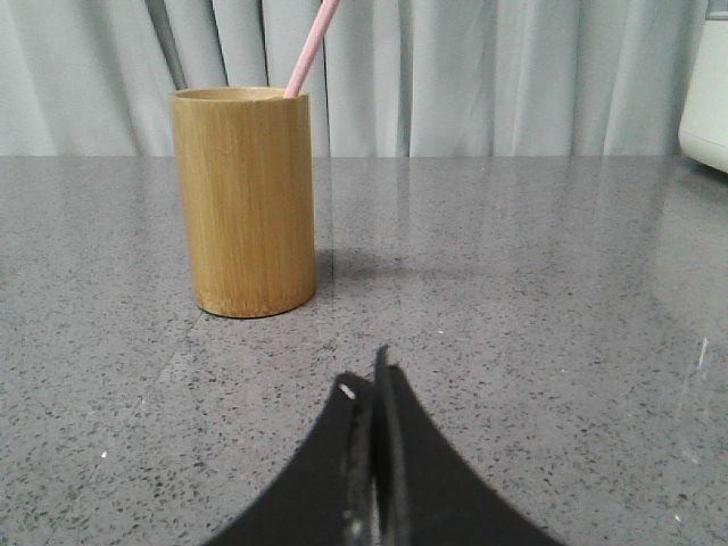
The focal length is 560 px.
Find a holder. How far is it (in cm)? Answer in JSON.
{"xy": [242, 204], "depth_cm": 31.8}
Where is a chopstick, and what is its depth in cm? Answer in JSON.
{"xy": [312, 47], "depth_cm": 30.6}
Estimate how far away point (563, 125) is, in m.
0.728
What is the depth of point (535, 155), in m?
0.749
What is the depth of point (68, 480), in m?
0.225
